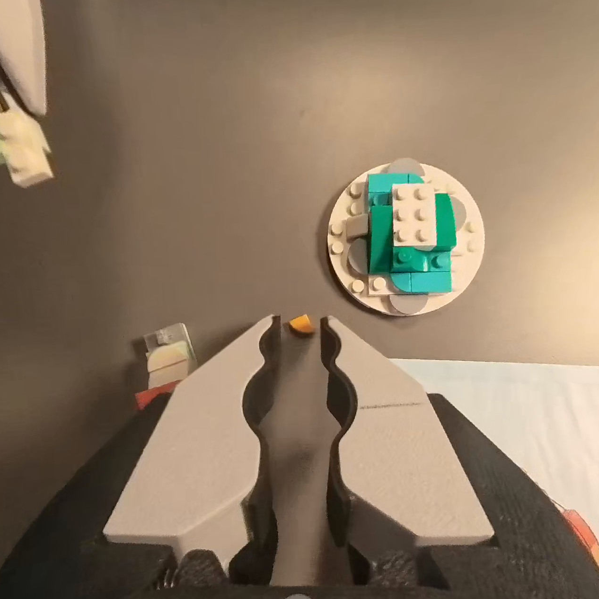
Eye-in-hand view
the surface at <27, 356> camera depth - 16cm
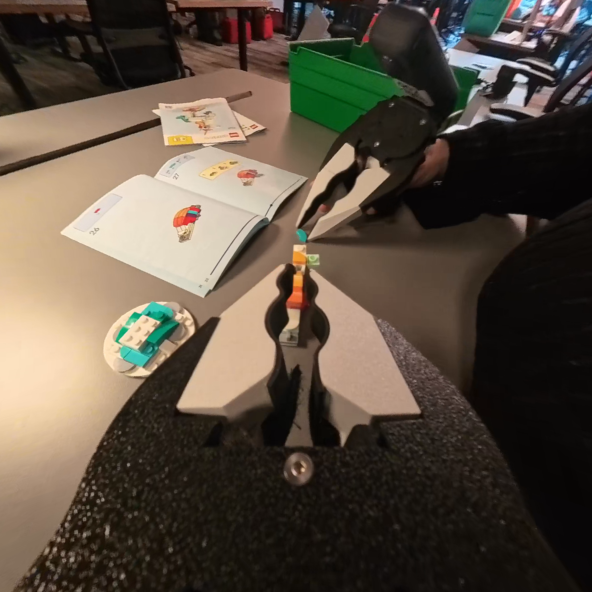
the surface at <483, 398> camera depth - 18cm
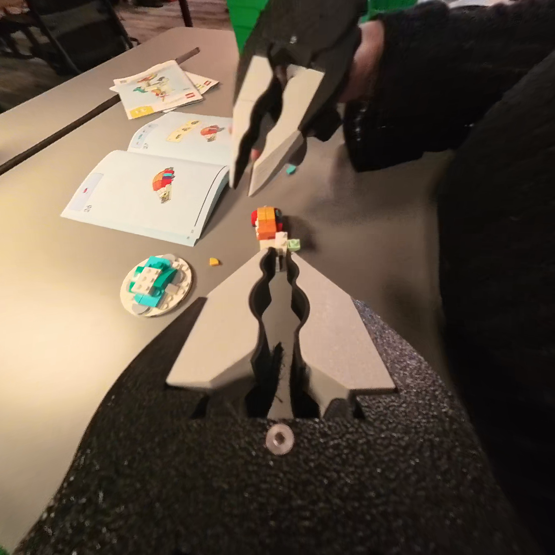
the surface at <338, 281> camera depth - 21cm
